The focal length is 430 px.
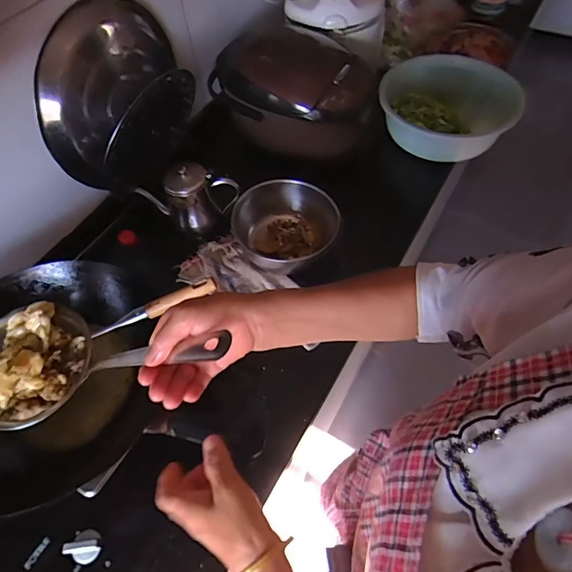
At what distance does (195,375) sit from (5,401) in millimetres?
254

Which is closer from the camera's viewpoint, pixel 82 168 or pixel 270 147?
pixel 82 168

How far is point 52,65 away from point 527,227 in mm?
1754

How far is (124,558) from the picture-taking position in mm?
604

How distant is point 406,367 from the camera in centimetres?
180.5

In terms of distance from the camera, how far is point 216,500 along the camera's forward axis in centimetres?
35.4

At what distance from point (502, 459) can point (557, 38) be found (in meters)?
2.798

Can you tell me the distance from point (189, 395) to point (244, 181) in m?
0.803

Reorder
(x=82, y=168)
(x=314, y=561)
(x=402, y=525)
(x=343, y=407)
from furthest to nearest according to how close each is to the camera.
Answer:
(x=343, y=407)
(x=314, y=561)
(x=82, y=168)
(x=402, y=525)

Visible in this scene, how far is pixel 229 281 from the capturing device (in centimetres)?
83.9

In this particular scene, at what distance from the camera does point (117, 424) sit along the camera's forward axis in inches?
26.03

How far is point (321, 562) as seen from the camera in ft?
4.244

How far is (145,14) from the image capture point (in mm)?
835

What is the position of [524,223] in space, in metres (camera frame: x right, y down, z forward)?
(0.985, -0.256, 1.764)

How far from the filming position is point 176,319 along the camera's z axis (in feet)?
1.265

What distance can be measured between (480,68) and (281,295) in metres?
0.951

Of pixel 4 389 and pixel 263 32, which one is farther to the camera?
pixel 263 32

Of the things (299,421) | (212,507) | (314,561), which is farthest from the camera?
(314,561)

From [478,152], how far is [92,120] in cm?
80.2

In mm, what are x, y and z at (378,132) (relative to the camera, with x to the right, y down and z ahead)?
(224, -375, 1042)

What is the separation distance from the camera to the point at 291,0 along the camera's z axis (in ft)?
3.460

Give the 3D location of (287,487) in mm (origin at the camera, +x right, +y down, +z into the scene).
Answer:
(5, 648, 1376)

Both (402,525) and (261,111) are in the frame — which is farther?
(261,111)
